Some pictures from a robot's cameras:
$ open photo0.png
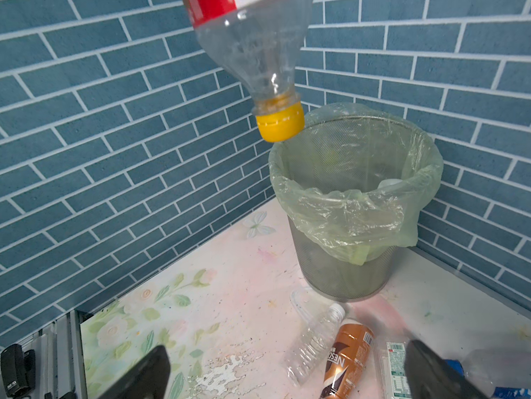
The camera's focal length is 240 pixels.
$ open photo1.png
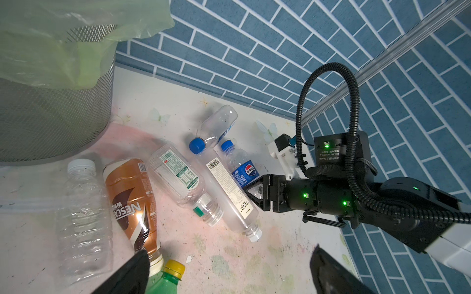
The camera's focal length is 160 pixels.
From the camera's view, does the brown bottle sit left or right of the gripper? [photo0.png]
right

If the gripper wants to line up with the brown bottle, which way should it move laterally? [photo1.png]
left

